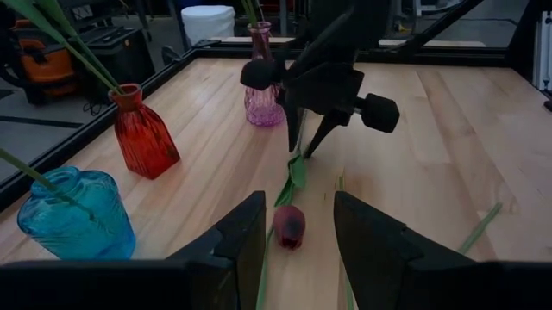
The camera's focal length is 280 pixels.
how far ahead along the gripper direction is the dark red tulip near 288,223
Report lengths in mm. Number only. 128
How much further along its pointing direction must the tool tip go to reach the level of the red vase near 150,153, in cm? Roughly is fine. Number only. 23
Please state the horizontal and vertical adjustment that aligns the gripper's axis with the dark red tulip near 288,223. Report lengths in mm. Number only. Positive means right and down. (-1, 92)
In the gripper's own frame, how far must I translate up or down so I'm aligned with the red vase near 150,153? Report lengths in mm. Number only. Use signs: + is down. 59
